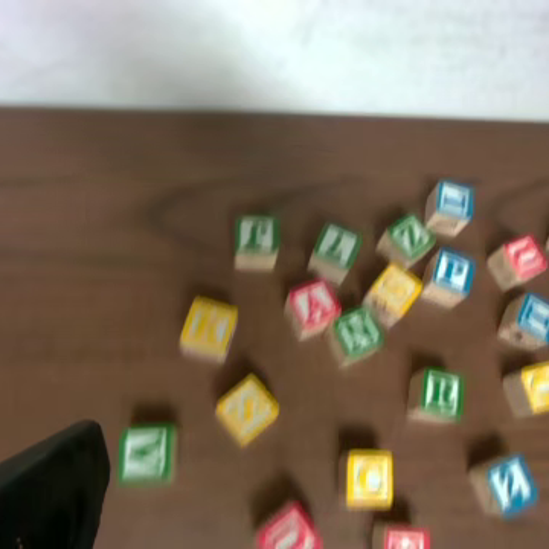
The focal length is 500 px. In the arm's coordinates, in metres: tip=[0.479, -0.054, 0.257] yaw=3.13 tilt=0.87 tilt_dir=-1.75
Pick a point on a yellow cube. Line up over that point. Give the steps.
Yellow cube: at (249, 404)
Spot straight below the gripper: (259, 473)
Offset right in the picture ≈ -0.010 m
Offset up in the picture ≈ 0.040 m
Picture right, in the arm's axes = (cos(yaw), sin(yaw)) = (cos(3.13), sin(3.13)) = (-1.000, 0.012)
Picture up, in the arm's axes = (-sin(yaw), cos(yaw)) = (-0.012, -1.000)
Move = offset right × picture right + offset up × picture up = -0.010 × (-1.000, 0.012) + 0.040 × (-0.012, -1.000) = (0.010, -0.040) m
Target = tip + move = (0.479, -0.054) + (0.010, -0.040) = (0.489, -0.094) m
Length of the move = √(0.010² + (-0.040)²) = 0.041 m
Already lined up (within 0.02 m)? 0.041 ≥ 0.02, so no
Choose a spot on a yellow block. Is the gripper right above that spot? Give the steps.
Yellow block: at (540, 375)
Spot straight below the gripper: (259, 473)
Offset right in the picture ≈ 0.199 m
Offset up in the picture ≈ 0.069 m
Picture right, in the arm's axes = (cos(yaw), sin(yaw)) = (cos(3.13), sin(3.13)) = (-1.000, 0.012)
Picture up, in the arm's axes = (-sin(yaw), cos(yaw)) = (-0.012, -1.000)
Move = offset right × picture right + offset up × picture up = 0.199 × (-1.000, 0.012) + 0.069 × (-0.012, -1.000) = (-0.200, -0.067) m
Target = tip + move = (0.479, -0.054) + (-0.200, -0.067) = (0.279, -0.121) m
Length of the move = √((-0.200)² + (-0.067)²) = 0.211 m
Lined up (within 0.02 m)? 0.211 ≥ 0.02, so no
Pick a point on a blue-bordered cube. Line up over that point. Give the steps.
Blue-bordered cube: at (452, 197)
Spot straight below the gripper: (259, 473)
Offset right in the picture ≈ 0.139 m
Offset up in the picture ≈ 0.212 m
Picture right, in the arm's axes = (cos(yaw), sin(yaw)) = (cos(3.13), sin(3.13)) = (-1.000, 0.012)
Picture up, in the arm's axes = (-sin(yaw), cos(yaw)) = (-0.012, -1.000)
Move = offset right × picture right + offset up × picture up = 0.139 × (-1.000, 0.012) + 0.212 × (-0.012, -1.000) = (-0.142, -0.210) m
Target = tip + move = (0.479, -0.054) + (-0.142, -0.210) = (0.337, -0.264) m
Length of the move = √((-0.142)² + (-0.210)²) = 0.254 m
Already lined up (within 0.02 m)? 0.254 ≥ 0.02, so no
